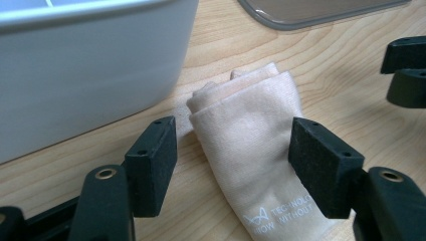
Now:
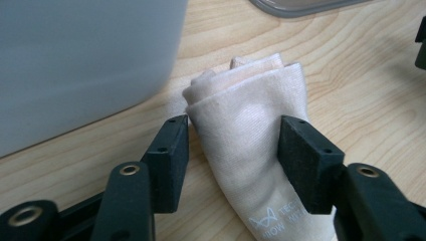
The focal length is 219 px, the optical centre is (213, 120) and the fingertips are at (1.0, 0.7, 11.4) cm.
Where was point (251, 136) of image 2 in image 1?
[244, 143]
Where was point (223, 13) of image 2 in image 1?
[225, 26]
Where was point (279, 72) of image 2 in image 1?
[274, 80]
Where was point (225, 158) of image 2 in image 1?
[221, 161]
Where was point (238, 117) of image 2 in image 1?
[232, 126]
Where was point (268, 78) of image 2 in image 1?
[263, 87]
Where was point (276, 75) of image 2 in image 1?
[271, 83]
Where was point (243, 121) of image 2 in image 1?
[236, 129]
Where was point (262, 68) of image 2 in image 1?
[259, 77]
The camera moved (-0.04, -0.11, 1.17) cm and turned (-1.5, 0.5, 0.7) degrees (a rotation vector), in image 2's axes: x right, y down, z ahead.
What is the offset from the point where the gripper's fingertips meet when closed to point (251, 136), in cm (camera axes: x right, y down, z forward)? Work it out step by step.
In image 1: (244, 143)
Lens distortion: small
Corrected for the turn = (244, 143) rotated by (1.5, -0.5, -0.7) degrees = (242, 137)
Parallax in x = 242 - 251 = -9 px, too small to triangulate
Estimated depth ≈ 8.8 cm
Right of the camera = (x - centre x) × depth / focal length = (251 - 213) × 8.8 / 219 = 1.5 cm
Down from the camera = (y - centre y) × depth / focal length = (136 - 120) × 8.8 / 219 = 0.6 cm
Offset = (right, down, depth) - fingertips = (1.5, 0.6, 8.8) - (1.0, 0.7, 11.4) = (0.5, -0.1, -2.6) cm
Between the fingers? yes
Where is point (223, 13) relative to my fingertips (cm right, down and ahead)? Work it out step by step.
In image 1: (225, 26)
Lens distortion: small
Corrected for the turn = (225, 26) rotated by (1.5, -0.5, -0.7) degrees = (222, 19)
Parallax in y = 19 - 13 = 6 px, too small to triangulate
Estimated depth ≈ 17.5 cm
Right of the camera = (x - centre x) × depth / focal length = (223 - 213) × 17.5 / 219 = 0.8 cm
Down from the camera = (y - centre y) × depth / focal length = (13 - 120) × 17.5 / 219 = -8.6 cm
Offset = (right, down, depth) - fingertips = (0.8, -8.6, 17.5) - (1.0, 0.7, 11.4) = (-0.2, -9.3, 6.1) cm
Between the fingers? no
